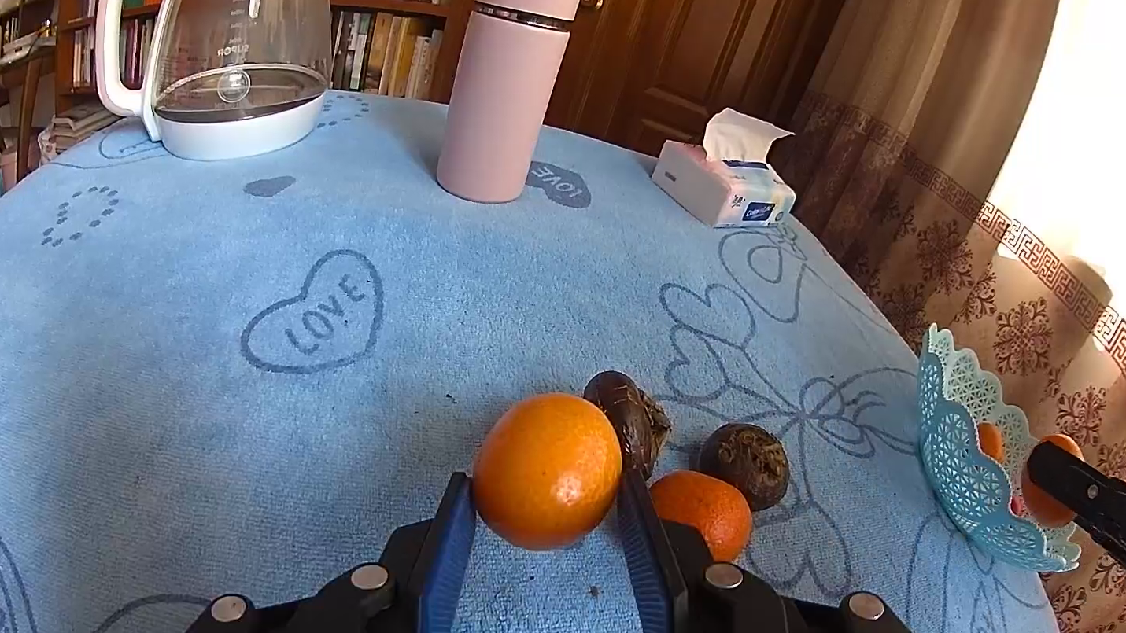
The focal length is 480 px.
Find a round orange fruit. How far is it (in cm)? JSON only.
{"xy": [548, 465], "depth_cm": 10.6}
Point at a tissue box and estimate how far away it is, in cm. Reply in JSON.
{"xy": [723, 195], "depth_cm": 37.7}
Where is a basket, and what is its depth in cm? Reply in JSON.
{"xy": [954, 472], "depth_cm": 19.1}
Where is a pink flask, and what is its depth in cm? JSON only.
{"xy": [526, 6], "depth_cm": 21.9}
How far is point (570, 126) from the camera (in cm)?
118.4
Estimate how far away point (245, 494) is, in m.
0.13
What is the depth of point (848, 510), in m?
0.20
